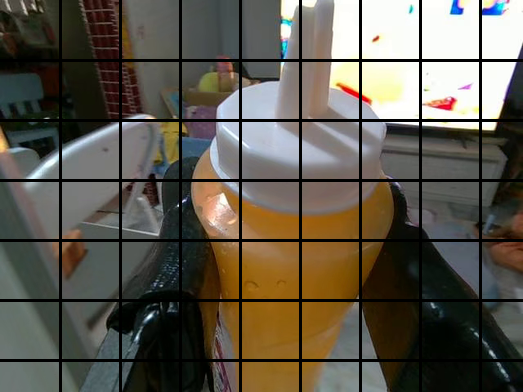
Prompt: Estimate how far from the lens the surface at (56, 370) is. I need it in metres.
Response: Roughly 0.439 metres

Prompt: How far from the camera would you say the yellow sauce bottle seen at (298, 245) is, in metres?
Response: Roughly 0.060 metres

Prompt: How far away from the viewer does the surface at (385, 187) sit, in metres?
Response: Roughly 0.069 metres

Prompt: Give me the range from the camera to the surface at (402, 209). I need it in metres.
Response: Roughly 0.073 metres

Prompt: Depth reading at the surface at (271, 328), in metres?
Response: Roughly 0.079 metres

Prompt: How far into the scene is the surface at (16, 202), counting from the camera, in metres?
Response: Roughly 0.354 metres

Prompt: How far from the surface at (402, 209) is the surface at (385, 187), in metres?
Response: Roughly 0.008 metres

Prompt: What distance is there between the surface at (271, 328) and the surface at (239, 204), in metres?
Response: Roughly 0.036 metres

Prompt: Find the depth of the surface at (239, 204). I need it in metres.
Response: Roughly 0.062 metres

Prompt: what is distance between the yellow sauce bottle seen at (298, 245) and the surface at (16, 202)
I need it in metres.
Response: Roughly 0.399 metres

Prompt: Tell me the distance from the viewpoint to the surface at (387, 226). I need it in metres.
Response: Roughly 0.066 metres

